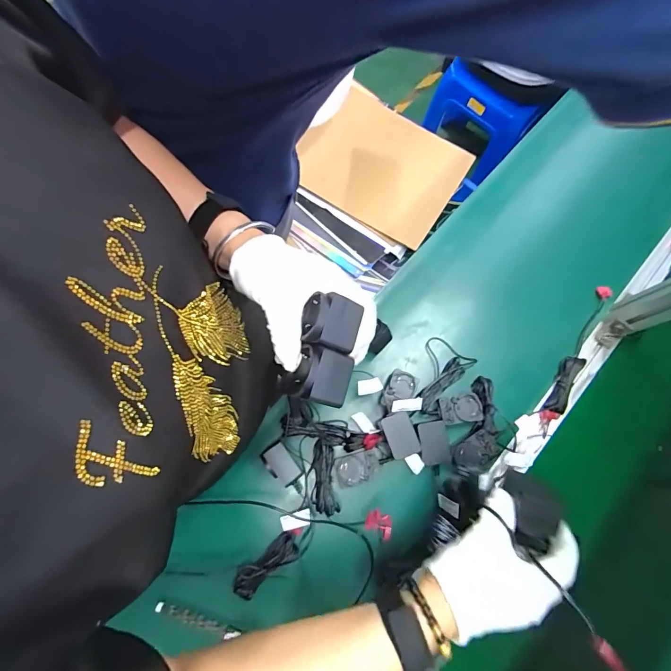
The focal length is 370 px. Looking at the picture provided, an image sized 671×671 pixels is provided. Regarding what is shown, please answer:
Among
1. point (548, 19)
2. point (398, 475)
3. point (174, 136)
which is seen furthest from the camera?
point (398, 475)

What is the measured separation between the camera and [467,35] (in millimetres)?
137

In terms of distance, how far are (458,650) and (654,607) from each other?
1.147 ft

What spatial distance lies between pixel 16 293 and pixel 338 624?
0.312m

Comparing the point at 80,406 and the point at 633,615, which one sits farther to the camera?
the point at 633,615

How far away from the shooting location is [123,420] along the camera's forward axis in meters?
0.191

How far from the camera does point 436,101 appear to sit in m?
1.200

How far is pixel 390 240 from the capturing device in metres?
0.884

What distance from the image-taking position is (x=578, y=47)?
11.5 centimetres

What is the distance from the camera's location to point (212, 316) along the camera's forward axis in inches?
11.12

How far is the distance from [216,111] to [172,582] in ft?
1.791

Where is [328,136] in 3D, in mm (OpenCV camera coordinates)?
(-17, -494, 926)

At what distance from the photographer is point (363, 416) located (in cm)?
55.2

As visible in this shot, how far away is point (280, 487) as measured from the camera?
1.742 ft

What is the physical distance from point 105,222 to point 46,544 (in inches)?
6.06

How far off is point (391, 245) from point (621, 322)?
18.90 inches

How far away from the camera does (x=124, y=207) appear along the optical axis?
0.674 ft

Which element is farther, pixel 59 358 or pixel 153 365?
pixel 153 365

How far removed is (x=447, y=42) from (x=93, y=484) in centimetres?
24.9

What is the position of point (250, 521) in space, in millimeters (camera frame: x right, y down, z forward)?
(-117, 256, 513)

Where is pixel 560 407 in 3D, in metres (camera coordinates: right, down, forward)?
(0.329, 0.105, 0.546)

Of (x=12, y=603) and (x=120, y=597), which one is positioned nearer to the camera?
(x=12, y=603)

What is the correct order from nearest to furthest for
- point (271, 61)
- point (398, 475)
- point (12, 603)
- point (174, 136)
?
point (12, 603) → point (271, 61) → point (174, 136) → point (398, 475)
